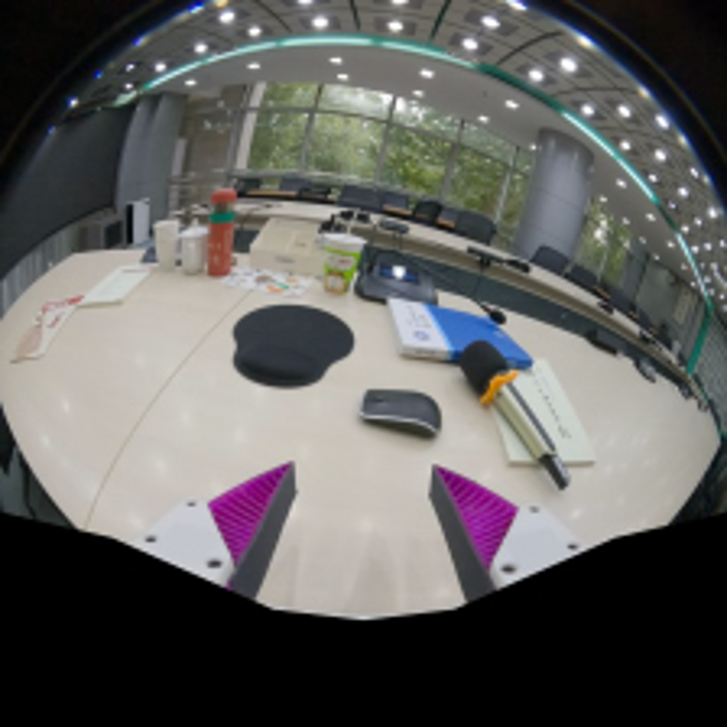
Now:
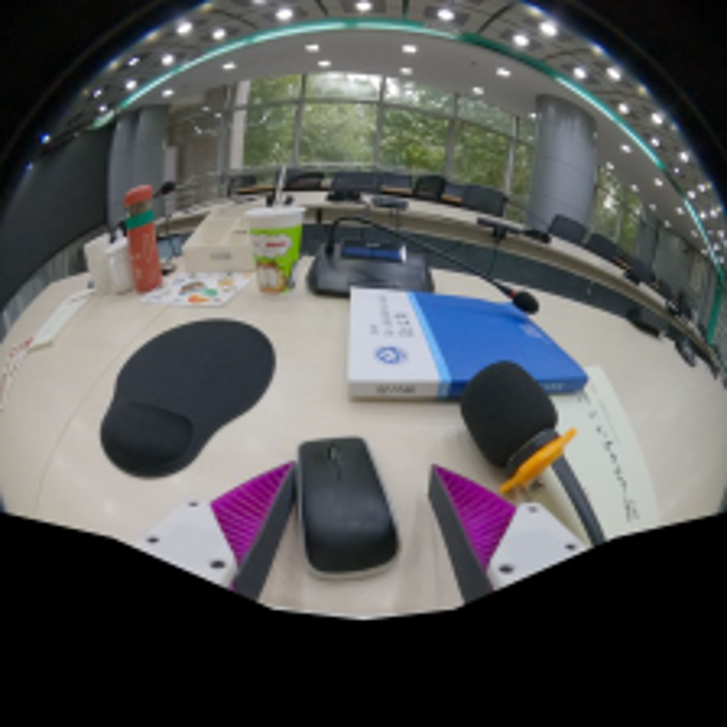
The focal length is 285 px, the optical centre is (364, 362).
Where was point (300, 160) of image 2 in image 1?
[304, 169]
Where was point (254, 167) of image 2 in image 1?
[259, 169]
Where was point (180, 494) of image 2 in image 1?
[318, 397]
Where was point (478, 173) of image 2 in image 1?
[472, 196]
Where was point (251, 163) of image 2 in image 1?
[254, 165]
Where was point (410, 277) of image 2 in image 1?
[422, 293]
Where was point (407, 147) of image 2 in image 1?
[404, 164]
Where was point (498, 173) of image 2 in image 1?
[491, 197]
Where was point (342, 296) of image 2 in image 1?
[380, 301]
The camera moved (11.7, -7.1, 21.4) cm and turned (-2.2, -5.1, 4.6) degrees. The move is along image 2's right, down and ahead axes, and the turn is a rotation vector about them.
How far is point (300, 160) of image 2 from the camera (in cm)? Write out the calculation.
In image 1: (304, 169)
Lens distortion: too large to triangulate
Estimated depth: about 393.6 cm
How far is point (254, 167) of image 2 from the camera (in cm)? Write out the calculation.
In image 1: (259, 169)
Lens distortion: too large to triangulate
Estimated depth: about 391.2 cm
